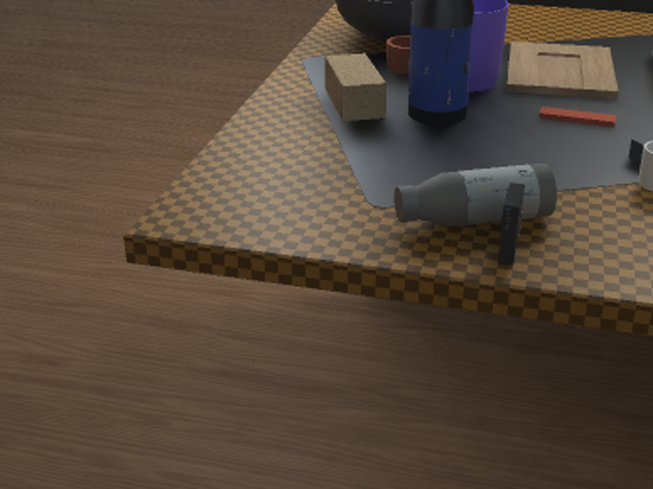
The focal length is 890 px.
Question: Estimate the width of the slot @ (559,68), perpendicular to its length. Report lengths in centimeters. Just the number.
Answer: 5.2

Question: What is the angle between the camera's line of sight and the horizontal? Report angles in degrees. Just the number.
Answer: 31

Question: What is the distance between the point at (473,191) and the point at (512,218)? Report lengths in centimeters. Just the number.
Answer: 5.8

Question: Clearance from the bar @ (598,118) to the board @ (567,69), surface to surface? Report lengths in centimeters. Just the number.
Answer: 5.2

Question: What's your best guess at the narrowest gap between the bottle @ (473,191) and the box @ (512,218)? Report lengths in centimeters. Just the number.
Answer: 1.2

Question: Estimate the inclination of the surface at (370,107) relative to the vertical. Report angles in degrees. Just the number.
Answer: 0

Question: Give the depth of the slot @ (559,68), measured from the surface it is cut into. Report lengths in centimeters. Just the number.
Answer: 0.4

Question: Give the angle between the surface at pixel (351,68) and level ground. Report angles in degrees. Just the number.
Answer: 0

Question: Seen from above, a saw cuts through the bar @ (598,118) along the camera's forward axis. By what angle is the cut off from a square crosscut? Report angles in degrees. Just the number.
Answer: 19

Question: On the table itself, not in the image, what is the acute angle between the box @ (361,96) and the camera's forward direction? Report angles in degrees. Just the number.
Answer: 11

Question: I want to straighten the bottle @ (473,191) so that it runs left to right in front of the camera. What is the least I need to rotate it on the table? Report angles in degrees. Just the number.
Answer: 11

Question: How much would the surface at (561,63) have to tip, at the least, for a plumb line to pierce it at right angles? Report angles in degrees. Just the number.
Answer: 2

